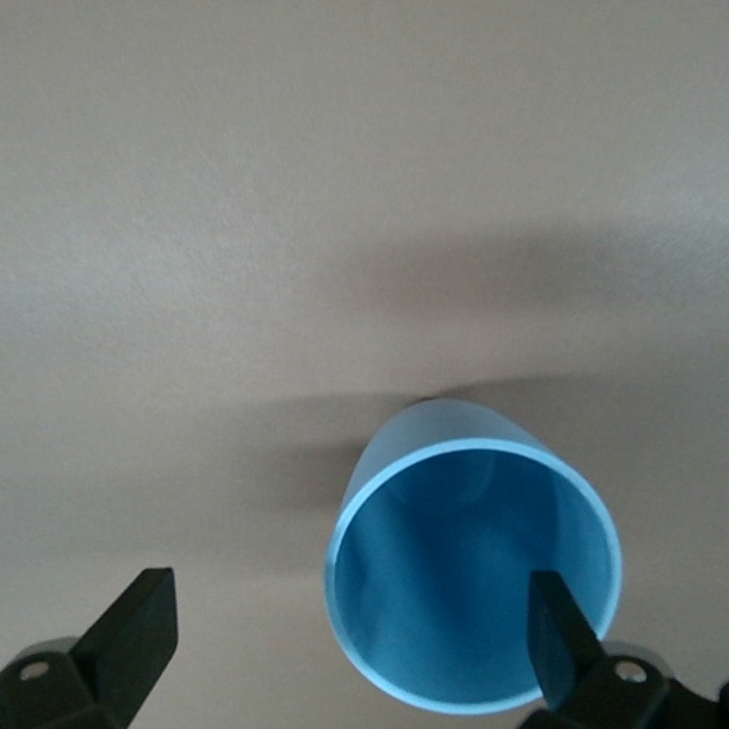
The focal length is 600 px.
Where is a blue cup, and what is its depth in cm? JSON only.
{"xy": [458, 504], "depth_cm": 25.9}
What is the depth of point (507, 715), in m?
0.280
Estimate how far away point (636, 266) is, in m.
0.243
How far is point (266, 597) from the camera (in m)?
0.266
